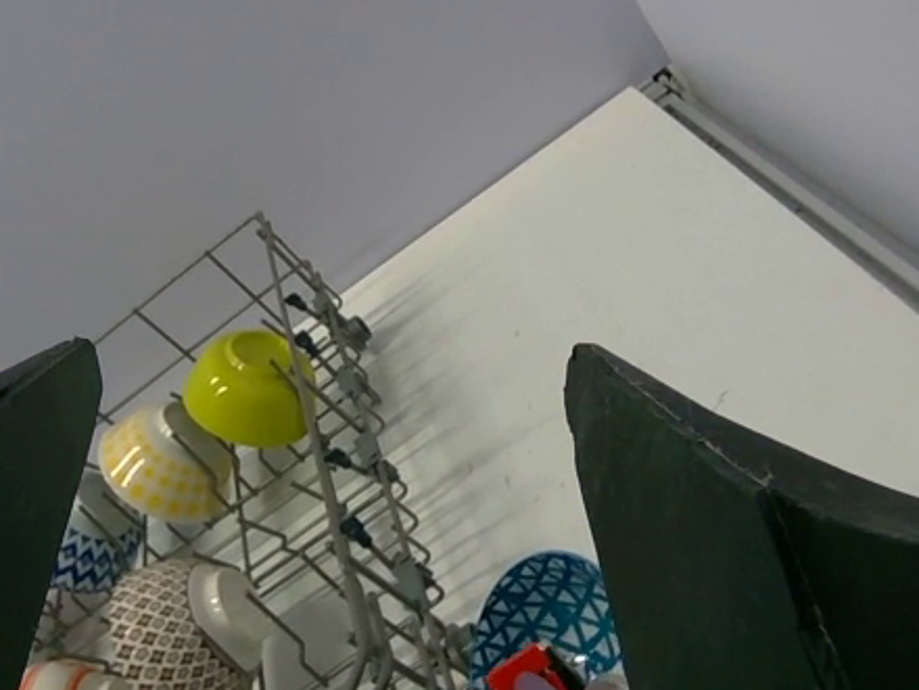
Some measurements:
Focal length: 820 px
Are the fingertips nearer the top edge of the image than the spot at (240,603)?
Yes.
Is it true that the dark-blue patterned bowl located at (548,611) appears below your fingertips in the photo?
Yes.
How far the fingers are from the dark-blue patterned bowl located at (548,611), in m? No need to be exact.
Close to 0.34 m.
